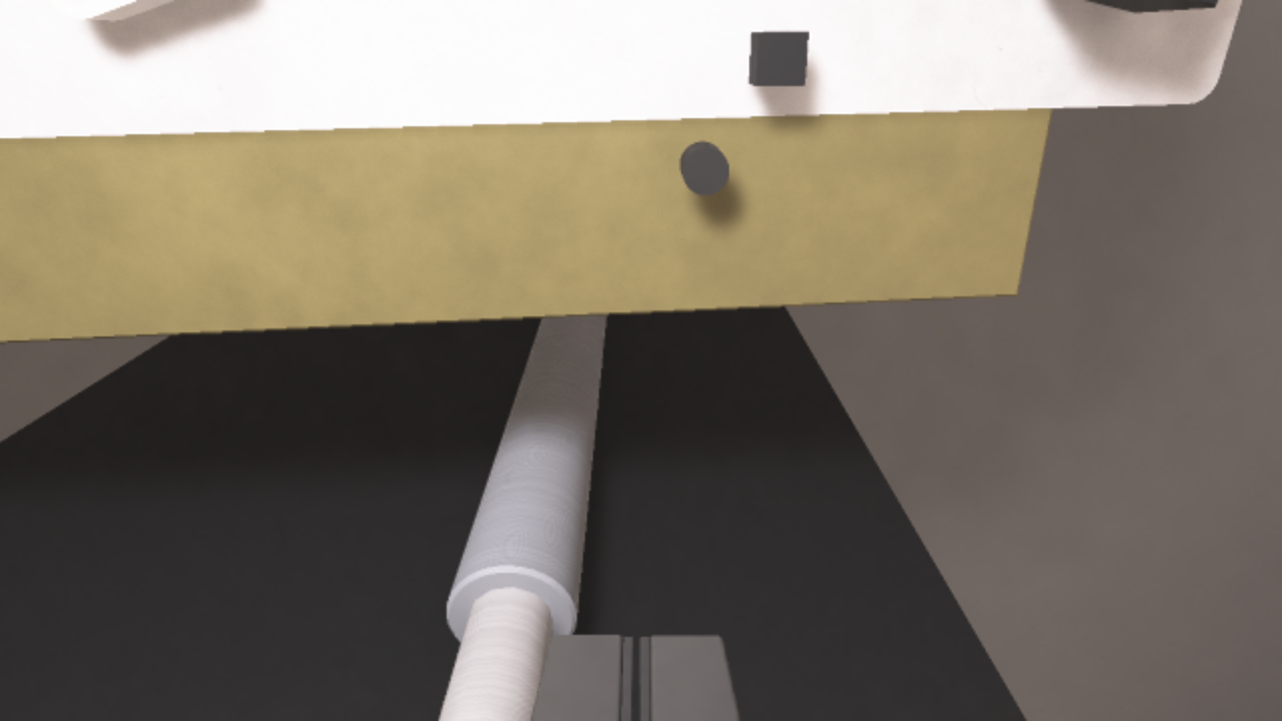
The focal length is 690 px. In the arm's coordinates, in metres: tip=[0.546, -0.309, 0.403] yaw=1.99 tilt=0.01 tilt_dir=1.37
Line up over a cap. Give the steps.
Cap: at (704, 169)
Where the gripper would land: (633, 197)
Error right in the image ≈ 0.035 m
Error up in the image ≈ 0.019 m
Image right, in the arm's axes = (cos(yaw), sin(yaw)) = (cos(1.99), sin(1.99)) = (-0.407, 0.913)
Image up, in the arm's axes = (-sin(yaw), cos(yaw)) = (-0.913, -0.407)
Move = error right * image right + error up * image up = 0.035 * (-0.407, 0.913) + 0.019 * (-0.913, -0.407) = (-0.032, 0.024) m
Target = tip + move = (0.546, -0.309) + (-0.032, 0.024) = (0.514, -0.285) m
Distance to move = sqrt((-0.032)^2 + 0.024^2) = 0.040 m
Lined up before moving (within 0.02 m)? 0.040 >= 0.02, so no
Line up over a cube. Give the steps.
Cube: at (778, 59)
Where the gripper would land: (633, 197)
Error right in the image ≈ 0.067 m
Error up in the image ≈ 0.071 m
Image right, in the arm's axes = (cos(yaw), sin(yaw)) = (cos(1.99), sin(1.99)) = (-0.407, 0.913)
Image up, in the arm's axes = (-sin(yaw), cos(yaw)) = (-0.913, -0.407)
Move = error right * image right + error up * image up = 0.067 * (-0.407, 0.913) + 0.071 * (-0.913, -0.407) = (-0.092, 0.032) m
Target = tip + move = (0.546, -0.309) + (-0.092, 0.032) = (0.454, -0.277) m
Distance to move = sqrt((-0.092)^2 + 0.032^2) = 0.097 m
Lined up before moving (within 0.02 m)? 0.097 >= 0.02, so no
